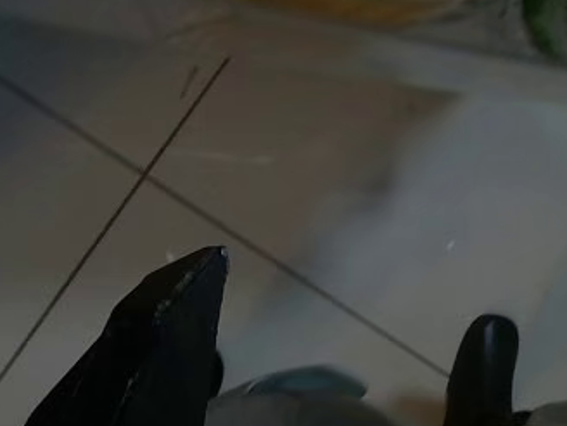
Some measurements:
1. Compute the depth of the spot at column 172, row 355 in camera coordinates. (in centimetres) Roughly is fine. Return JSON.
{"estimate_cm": 9}
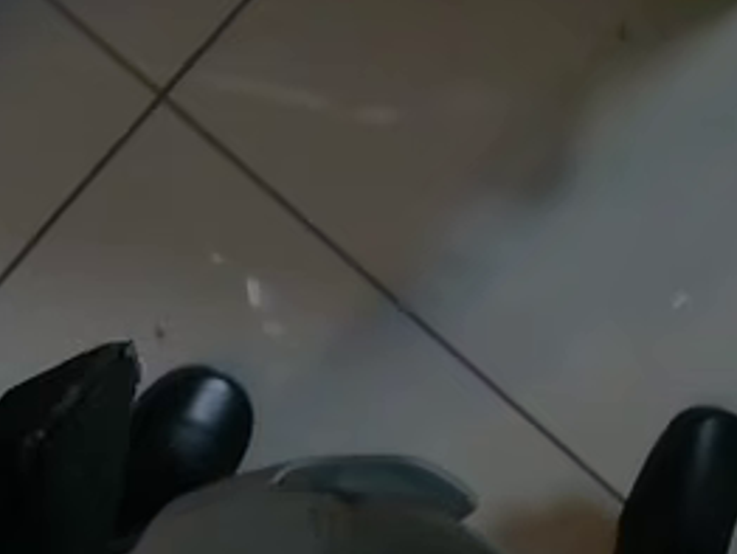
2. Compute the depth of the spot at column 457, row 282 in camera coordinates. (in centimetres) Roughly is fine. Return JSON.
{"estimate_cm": 68}
